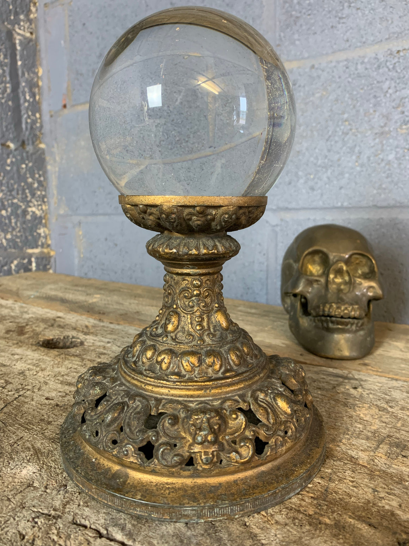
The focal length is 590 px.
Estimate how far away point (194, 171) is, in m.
0.349
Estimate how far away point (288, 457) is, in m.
0.343
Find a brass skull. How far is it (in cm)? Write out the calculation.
Location: (331, 291)
Edges: (323, 225), (339, 358)
Apparent size = √((339 - 323)² + (358 - 225)²) = 134 px
Physical size ≈ 11.8 cm
Distance from the camera = focal length × physical size / apparent size = 590 × 11.8 / 134 = 52.0 cm
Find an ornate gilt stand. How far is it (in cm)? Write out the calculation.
Location: (192, 388)
Edges: (192, 519), (194, 198)
Apparent size = √((194 - 192)² + (519 - 198)²) = 321 px
Physical size ≈ 18.8 cm
Distance from the camera = focal length × physical size / apparent size = 590 × 18.8 / 321 = 34.6 cm
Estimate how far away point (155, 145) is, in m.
0.343
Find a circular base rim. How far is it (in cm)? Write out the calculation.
Location: (193, 511)
Edges: (73, 481), (315, 474)
Apparent size = √((315 - 73)² + (481 - 474)²) = 242 px
Physical size ≈ 13.3 cm
Distance from the camera = focal length × physical size / apparent size = 590 × 13.3 / 242 = 32.4 cm
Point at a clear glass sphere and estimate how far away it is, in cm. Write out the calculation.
Location: (191, 109)
Edges: (89, 101), (294, 119)
Apparent size = √((294 - 89)² + (119 - 101)²) = 206 px
Physical size ≈ 11.9 cm
Distance from the camera = focal length × physical size / apparent size = 590 × 11.9 / 206 = 34.1 cm
